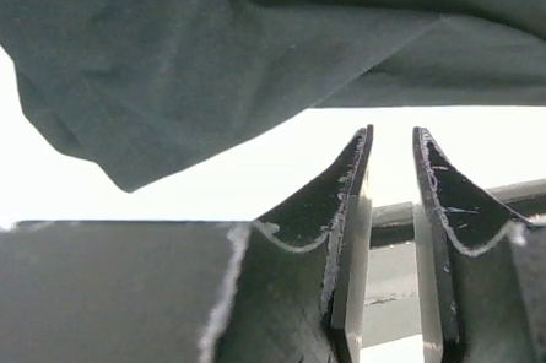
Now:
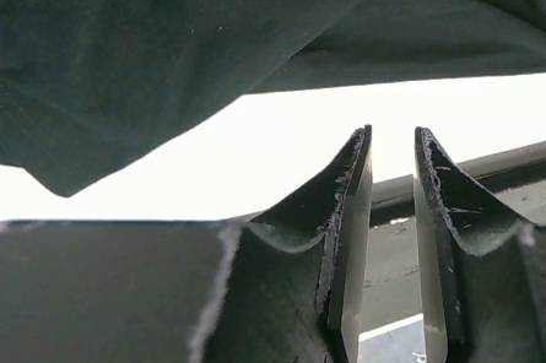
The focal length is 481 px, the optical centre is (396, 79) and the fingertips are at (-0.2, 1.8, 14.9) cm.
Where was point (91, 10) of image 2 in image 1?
[181, 22]
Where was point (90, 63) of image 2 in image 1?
[173, 71]
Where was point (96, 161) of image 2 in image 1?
[163, 161]
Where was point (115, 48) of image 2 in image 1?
[194, 58]
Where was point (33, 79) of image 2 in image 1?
[118, 81]
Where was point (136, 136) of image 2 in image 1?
[204, 140]
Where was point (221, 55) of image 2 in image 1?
[291, 71]
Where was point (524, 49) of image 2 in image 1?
out of view
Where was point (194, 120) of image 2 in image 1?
[259, 130]
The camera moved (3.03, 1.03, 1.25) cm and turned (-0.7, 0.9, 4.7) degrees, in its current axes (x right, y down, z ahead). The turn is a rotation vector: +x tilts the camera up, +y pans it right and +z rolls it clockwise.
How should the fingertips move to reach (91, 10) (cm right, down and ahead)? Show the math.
Match in image 1: (181, 22)
Lens distortion: small
Corrected for the turn = (181, 22) rotated by (0.7, -0.9, -4.7) degrees = (167, 34)
Disparity in x = 167 − 91 = 76 px
Pixels from centre = 167 − 396 = -229 px
Depth = (focal length × move right − pixels from centre × move ahead) ÷ disparity = (481 × 3.03 − (-229) × 1.25) ÷ 76 = (1457.43 − (-286.25)) ÷ 76 = 1743.68 ÷ 76 = 22.9 cm
Right of the camera ≈ -14.7 cm
Down from the camera ≈ -3.4 cm
Offset = (right, down, depth) − fingertips = (-14.7, -3.4, 22.9) − (-0.2, 1.8, 14.9) = (-14.5, -5.2, 8.0) cm
Would the fingertips close on that exact spot? no
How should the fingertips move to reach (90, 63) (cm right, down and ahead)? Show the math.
Match in image 1: (173, 71)
Lens distortion: small
Corrected for the turn = (173, 71) rotated by (0.7, -0.9, -4.7) degrees = (164, 84)
Disparity in x = 164 − 90 = 74 px
Pixels from centre = 164 − 396 = -232 px
Depth = (focal length × move right − pixels from centre × move ahead) ÷ disparity = (481 × 3.03 − (-232) × 1.25) ÷ 74 = (1457.43 − (-290)) ÷ 74 = 1747.43 ÷ 74 = 23.6 cm
Right of the camera ≈ -15.2 cm
Down from the camera ≈ -0.8 cm
Offset = (right, down, depth) − fingertips = (-15.2, -0.8, 23.6) − (-0.2, 1.8, 14.9) = (-15.0, -2.6, 8.7) cm
Would the fingertips close on that exact spot? no
